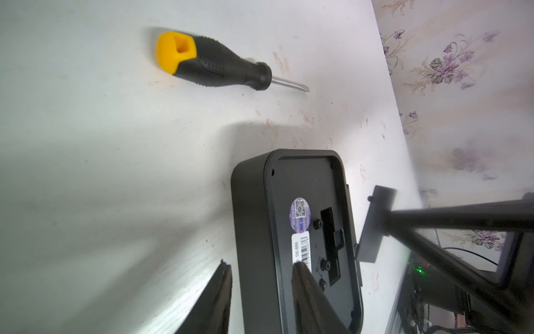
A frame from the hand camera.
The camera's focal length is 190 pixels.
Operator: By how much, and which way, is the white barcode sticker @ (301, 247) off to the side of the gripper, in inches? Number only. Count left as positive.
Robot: -1
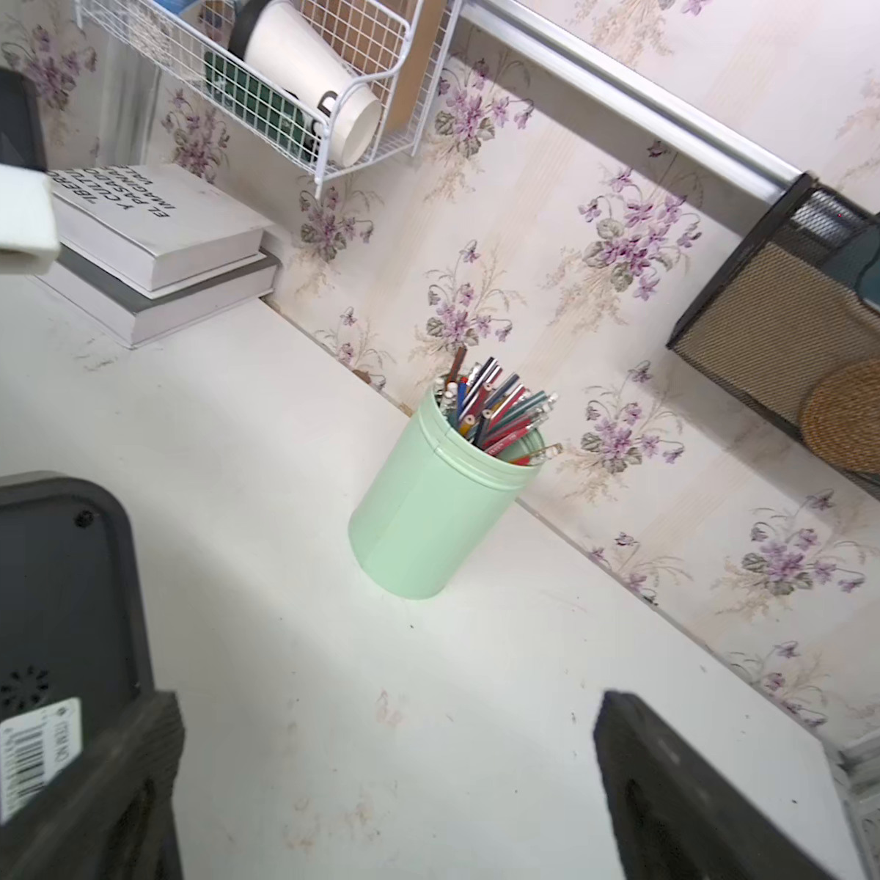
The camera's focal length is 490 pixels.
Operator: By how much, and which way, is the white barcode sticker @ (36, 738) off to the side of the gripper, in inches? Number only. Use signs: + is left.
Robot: +4
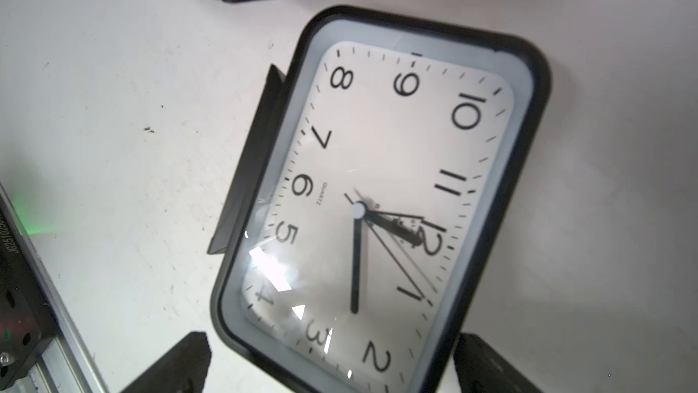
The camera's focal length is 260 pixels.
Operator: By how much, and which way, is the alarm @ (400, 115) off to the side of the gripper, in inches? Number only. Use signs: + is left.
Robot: -1
